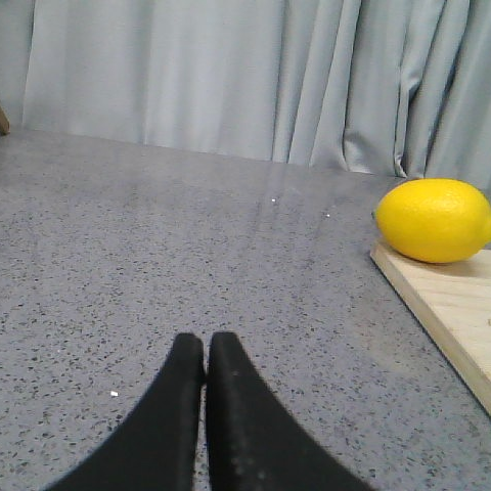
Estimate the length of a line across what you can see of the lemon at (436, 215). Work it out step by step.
True size ≈ 6.5 cm
Edges: (436, 178), (436, 262)
Size in pixels = 262 - 178 = 84 px
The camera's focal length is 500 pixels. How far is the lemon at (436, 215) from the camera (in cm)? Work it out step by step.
Depth = focal length × true size / size in pixels = 500 × 6.5 / 84 = 38.7 cm
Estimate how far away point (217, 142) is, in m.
0.78
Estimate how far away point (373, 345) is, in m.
0.32
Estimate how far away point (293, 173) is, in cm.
71.7
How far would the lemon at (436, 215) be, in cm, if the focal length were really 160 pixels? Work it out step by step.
Depth = focal length × true size / size in pixels = 160 × 6.5 / 84 = 12.4 cm
